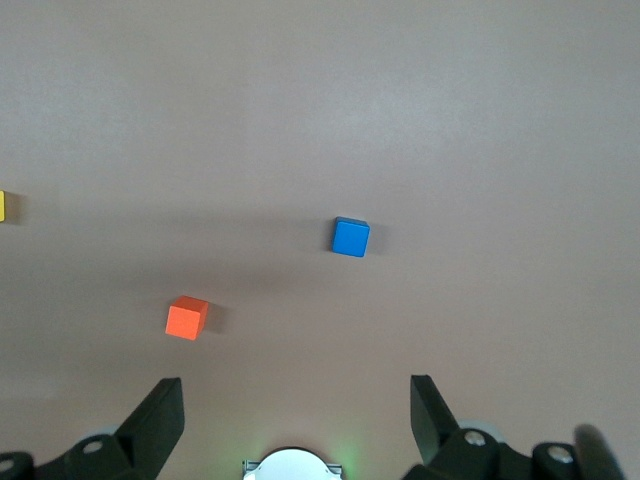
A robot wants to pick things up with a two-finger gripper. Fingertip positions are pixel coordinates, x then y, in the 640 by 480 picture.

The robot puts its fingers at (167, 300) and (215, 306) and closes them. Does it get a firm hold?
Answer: Yes

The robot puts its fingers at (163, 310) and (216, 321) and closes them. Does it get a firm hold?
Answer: Yes

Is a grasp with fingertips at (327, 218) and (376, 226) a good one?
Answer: Yes

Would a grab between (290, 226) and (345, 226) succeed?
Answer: No

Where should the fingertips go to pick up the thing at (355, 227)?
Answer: [[327, 231], [371, 239]]

